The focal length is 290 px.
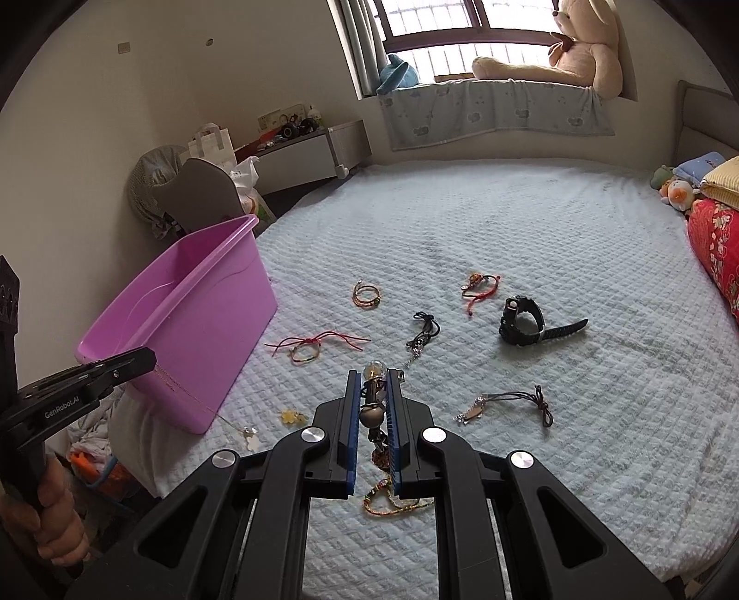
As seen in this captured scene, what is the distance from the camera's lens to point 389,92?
1057 mm

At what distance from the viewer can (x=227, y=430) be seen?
33.8 centimetres

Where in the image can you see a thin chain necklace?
(199, 403)

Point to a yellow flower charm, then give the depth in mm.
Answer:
(292, 417), 339 mm

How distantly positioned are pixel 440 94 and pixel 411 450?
4.731 ft

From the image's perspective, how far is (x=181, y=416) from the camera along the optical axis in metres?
0.304

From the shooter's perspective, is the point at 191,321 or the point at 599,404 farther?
the point at 191,321

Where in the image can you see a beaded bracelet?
(373, 413)

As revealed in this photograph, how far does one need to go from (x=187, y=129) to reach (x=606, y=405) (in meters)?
2.151

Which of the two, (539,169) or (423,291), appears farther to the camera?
(539,169)

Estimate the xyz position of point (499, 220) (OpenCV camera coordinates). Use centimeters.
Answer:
(31.2, -22.9, 61.1)

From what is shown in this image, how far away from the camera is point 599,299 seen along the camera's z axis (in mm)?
356

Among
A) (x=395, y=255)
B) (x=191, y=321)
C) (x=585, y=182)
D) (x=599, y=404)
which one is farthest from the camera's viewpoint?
(x=585, y=182)

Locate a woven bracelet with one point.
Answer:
(388, 496)

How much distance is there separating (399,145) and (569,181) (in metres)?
0.837

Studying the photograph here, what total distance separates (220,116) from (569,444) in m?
2.114

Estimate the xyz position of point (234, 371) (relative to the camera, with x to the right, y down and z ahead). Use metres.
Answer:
(-0.218, 0.091, 0.410)

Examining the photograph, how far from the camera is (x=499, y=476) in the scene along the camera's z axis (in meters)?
0.065

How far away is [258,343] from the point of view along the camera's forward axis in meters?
0.470

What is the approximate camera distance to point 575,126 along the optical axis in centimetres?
85.2

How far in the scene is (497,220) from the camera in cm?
60.2
